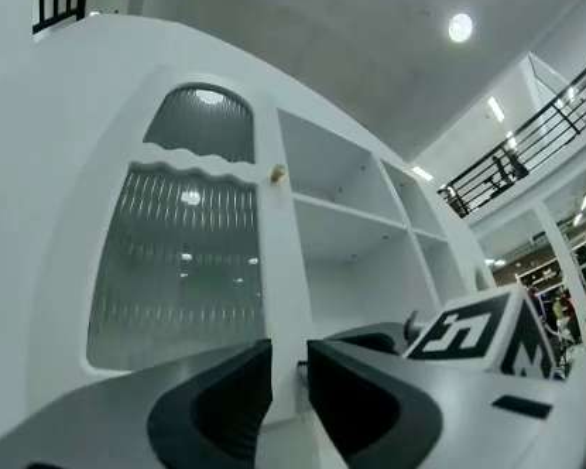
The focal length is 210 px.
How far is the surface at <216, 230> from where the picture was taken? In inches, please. approx. 10 inches
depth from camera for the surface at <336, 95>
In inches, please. approx. 162 inches
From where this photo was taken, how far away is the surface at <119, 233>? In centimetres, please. approx. 19 centimetres
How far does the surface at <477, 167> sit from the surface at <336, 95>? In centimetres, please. approx. 356 centimetres
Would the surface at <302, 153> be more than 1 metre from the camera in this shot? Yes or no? no
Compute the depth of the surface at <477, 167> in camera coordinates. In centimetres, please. approx. 385 centimetres
